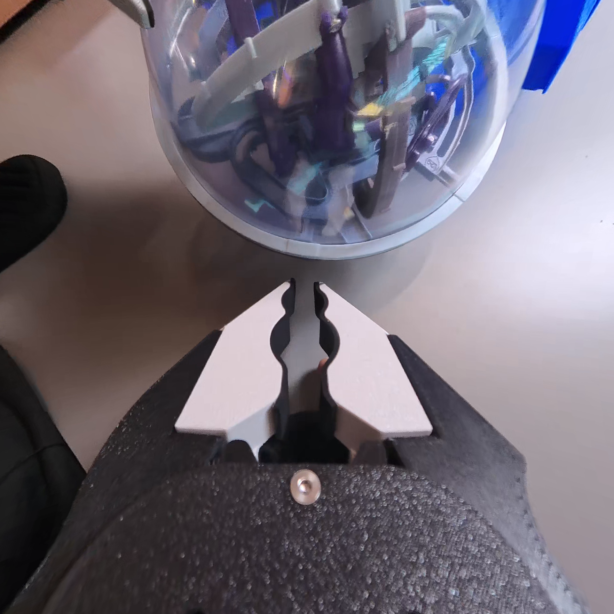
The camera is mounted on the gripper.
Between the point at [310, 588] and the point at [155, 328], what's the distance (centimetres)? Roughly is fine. about 20 centimetres
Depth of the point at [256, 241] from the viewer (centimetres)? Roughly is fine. about 11 centimetres
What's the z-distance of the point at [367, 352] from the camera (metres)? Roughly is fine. about 0.09 metres
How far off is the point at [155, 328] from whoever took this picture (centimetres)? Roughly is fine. about 20 centimetres
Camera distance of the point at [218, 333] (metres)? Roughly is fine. about 0.10 metres
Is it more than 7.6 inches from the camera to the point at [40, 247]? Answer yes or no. yes
